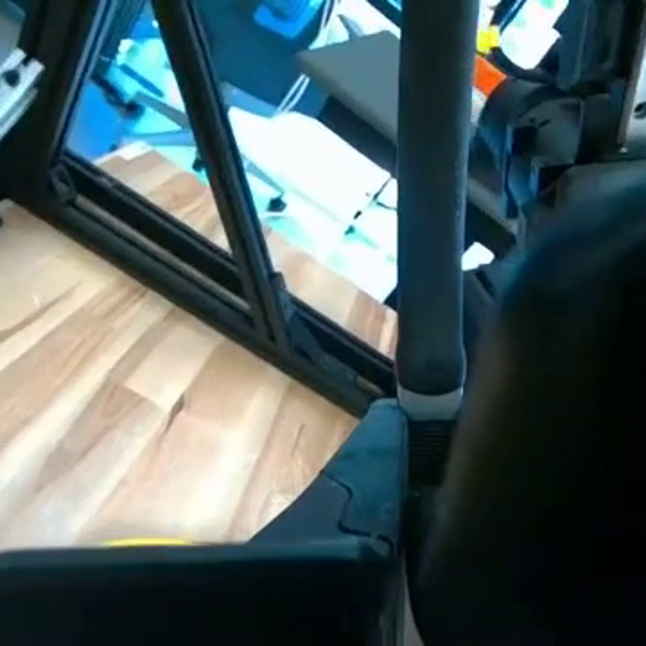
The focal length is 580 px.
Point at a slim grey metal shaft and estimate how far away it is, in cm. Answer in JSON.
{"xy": [435, 198], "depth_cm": 8.9}
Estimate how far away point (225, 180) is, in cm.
39.2
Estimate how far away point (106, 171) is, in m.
0.508
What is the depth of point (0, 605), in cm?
3.5
